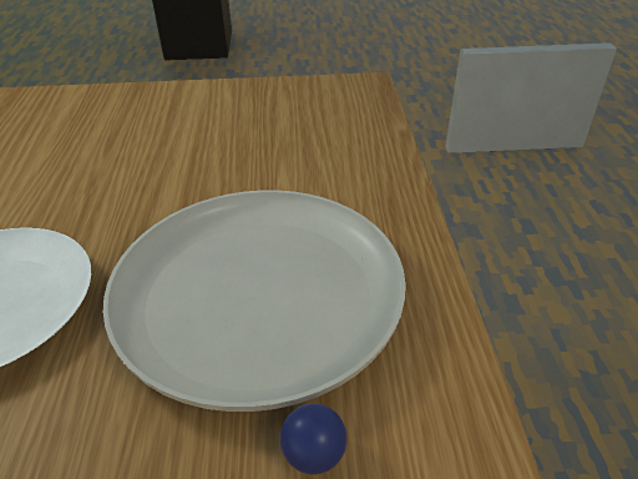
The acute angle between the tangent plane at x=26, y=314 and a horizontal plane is 0°.
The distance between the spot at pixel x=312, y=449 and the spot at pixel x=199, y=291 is 17.8 cm.
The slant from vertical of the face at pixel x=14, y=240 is 60°.
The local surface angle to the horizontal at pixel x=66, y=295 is 22°.
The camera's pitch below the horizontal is 41°.
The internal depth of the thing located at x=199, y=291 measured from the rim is 2.0 cm.
